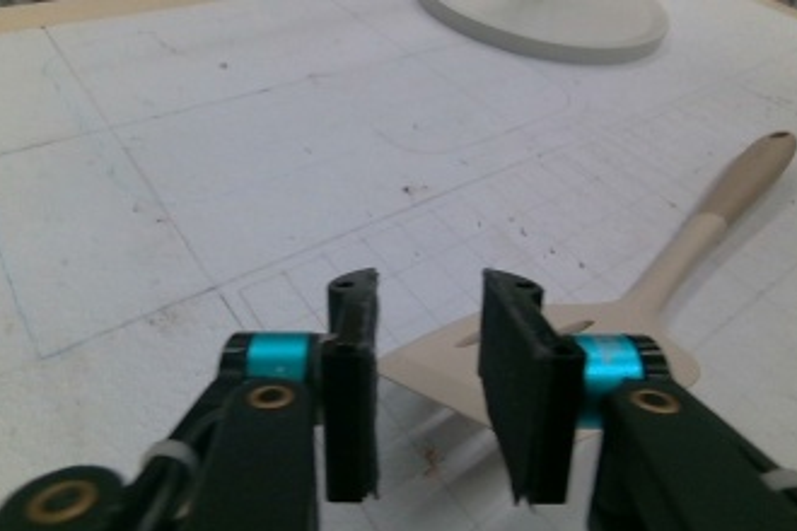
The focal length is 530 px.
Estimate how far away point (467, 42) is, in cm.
37.6
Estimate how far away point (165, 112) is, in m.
0.28
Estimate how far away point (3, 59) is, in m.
0.30
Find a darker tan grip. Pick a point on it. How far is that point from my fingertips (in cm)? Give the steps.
Where the fingertips would meet: pixel (427, 318), depth ≈ 11.2 cm
Darker tan grip: pixel (757, 165), depth ≈ 27.9 cm
Forward = object depth − fingertip depth = 27.9 − 11.2 = 16.7 cm
Right of the fingertips ≈ 19.4 cm
Down from the fingertips ≈ -7.3 cm
Distance = √(forward² + right² + down²) = √(16.7² + 19.4² + (-7.3)²) = 26.6 cm
